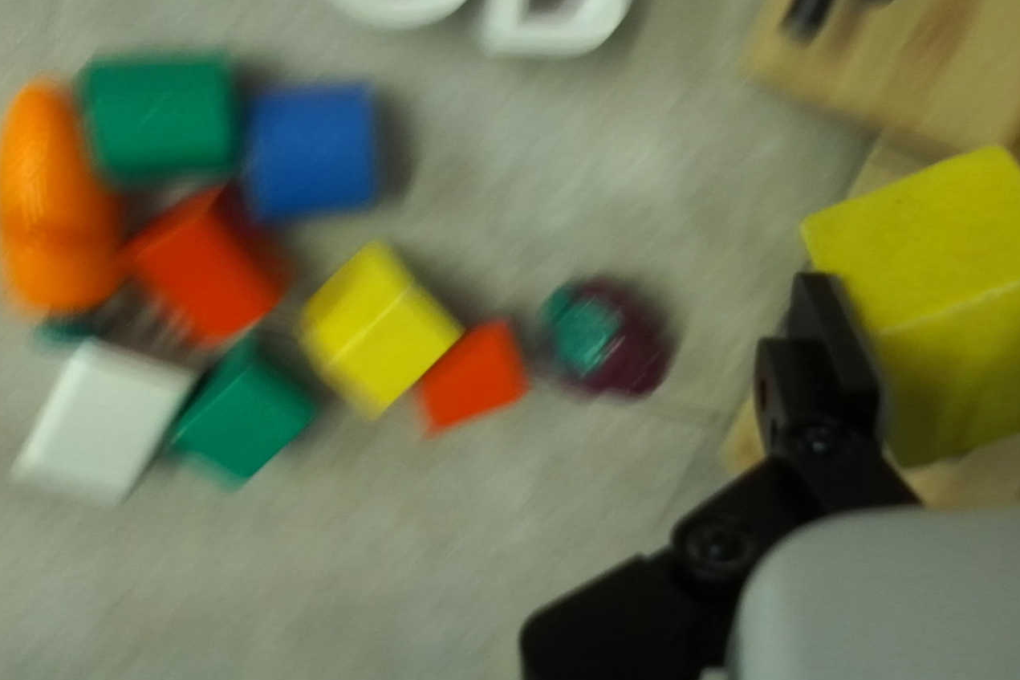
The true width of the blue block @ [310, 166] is 0.041 m.
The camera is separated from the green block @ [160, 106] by 0.263 m.
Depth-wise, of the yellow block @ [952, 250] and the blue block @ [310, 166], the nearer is the yellow block.
